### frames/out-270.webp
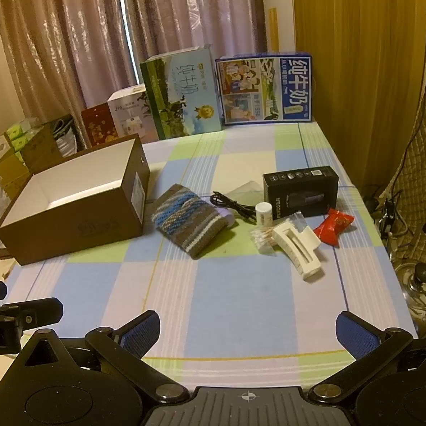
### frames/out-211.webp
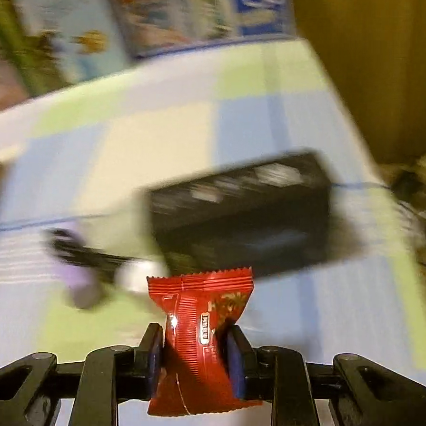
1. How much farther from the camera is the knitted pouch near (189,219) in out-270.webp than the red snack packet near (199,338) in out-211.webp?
0.329 metres
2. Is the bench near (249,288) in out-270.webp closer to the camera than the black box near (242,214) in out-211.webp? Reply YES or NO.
NO
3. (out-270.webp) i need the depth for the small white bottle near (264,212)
About 0.449 metres
